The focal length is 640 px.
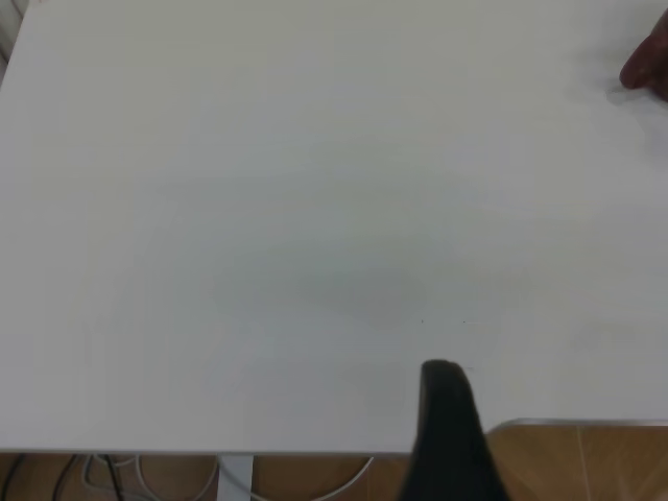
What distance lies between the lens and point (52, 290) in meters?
0.50

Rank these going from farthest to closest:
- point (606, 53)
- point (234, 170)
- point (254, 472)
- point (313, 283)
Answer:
point (254, 472), point (606, 53), point (234, 170), point (313, 283)

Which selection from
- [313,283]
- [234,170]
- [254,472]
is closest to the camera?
[313,283]

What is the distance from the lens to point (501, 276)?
1.642ft

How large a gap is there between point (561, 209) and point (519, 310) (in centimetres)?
10.0

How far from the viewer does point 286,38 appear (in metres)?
0.61

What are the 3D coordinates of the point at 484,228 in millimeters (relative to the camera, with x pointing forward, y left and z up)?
(520, -117, 24)

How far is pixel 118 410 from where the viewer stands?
45.5cm

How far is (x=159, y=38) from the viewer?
0.61m

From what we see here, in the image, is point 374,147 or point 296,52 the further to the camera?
point 296,52

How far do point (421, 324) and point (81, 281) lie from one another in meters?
0.26

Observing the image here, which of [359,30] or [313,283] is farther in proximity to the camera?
[359,30]

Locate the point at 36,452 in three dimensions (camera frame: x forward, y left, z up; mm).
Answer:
(452, 214, -136)

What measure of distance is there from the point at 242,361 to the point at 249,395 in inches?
1.01

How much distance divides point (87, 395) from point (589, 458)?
901 millimetres

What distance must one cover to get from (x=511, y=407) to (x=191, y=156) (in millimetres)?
331

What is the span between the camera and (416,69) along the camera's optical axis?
1.954ft

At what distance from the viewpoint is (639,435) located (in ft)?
3.52

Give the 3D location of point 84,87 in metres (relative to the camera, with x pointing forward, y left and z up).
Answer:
(0.587, 0.234, 0.156)

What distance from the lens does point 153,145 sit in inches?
21.97

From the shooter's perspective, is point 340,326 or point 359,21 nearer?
point 340,326

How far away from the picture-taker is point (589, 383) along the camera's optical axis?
462 millimetres

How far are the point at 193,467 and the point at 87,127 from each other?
0.73 m
